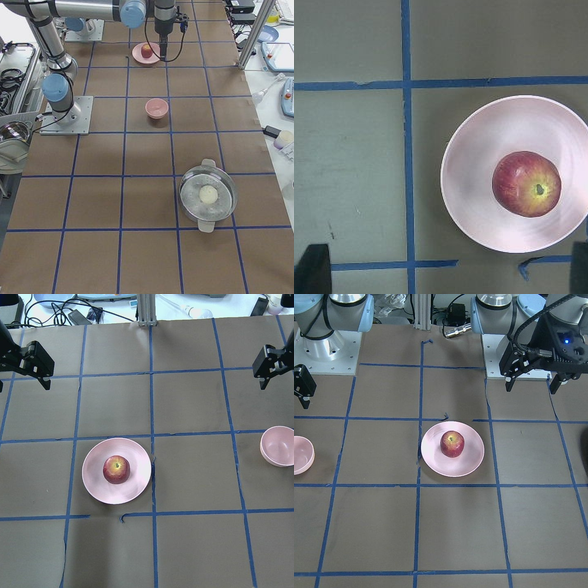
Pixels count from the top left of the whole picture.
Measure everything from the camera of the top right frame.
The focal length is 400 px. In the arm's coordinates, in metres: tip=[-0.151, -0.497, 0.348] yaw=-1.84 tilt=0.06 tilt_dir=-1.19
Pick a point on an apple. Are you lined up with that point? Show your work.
Apple: at (525, 185)
Going straight down, the gripper lands at: (422, 139)
Gap right in the image ≈ 0.109 m
Gap up in the image ≈ -0.042 m
Image right, in the arm's axes = (cos(yaw), sin(yaw)) = (cos(-1.84), sin(-1.84)) = (-0.266, -0.964)
Image up, in the arm's axes = (-sin(yaw), cos(yaw)) = (0.964, -0.266)
Move = gap right · image right + gap up · image up = 0.109 · (-0.266, -0.964) + (-0.042) · (0.964, -0.266) = (-0.069, -0.094) m
Goal = tip + move = (-0.151, -0.497) + (-0.069, -0.094) = (-0.220, -0.591) m
Distance to move = √((-0.069)² + (-0.094)²) = 0.117 m
Lined up (within 0.02 m)? 0.117 ≥ 0.02, so no
